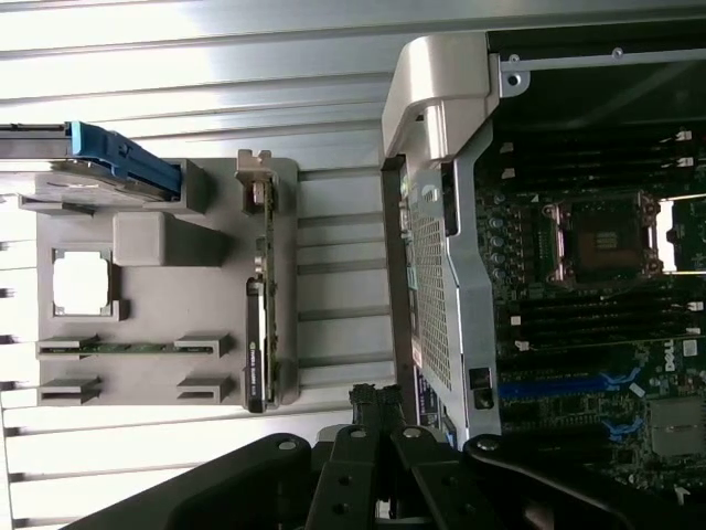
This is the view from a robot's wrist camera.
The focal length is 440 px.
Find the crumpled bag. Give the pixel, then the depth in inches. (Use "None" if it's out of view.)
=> None
Identify whichever of the graphics card and point column 557, row 359 lies farther from the camera. (Use "None" if it's out of view.)
=> point column 557, row 359
What's the range from the camera to point column 371, row 256 in inches? Round it. Digits only.
=> 15
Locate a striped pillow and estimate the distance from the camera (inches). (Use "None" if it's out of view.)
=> None
What distance separates point column 483, row 133 from the camera in inches? Round it. Digits only.
=> 9
